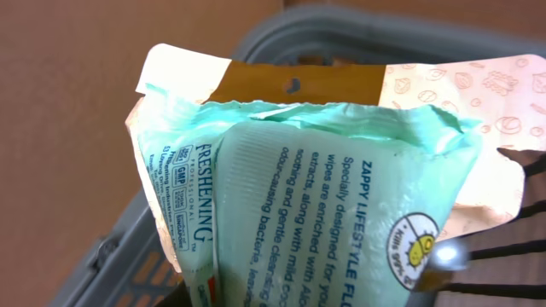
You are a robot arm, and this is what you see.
<question>Please compare point <42, 149> and point <148, 220> and say which is nearer to the camera.</question>
<answer>Point <148, 220>.</answer>
<question>For this image, is point <108, 80> less than 60 cm away from the camera? Answer yes or no.</question>
<answer>Yes.</answer>
<question>nearer the camera? point <14, 88> or point <90, 159></question>
<answer>Point <14, 88>.</answer>
<question>How much distance separates the camera from point <113, 59>?</question>
<answer>Approximately 30.9 cm.</answer>
<question>Would you say point <484, 240> lies more than 20 cm from where the camera is? Answer yes or no.</question>
<answer>Yes.</answer>
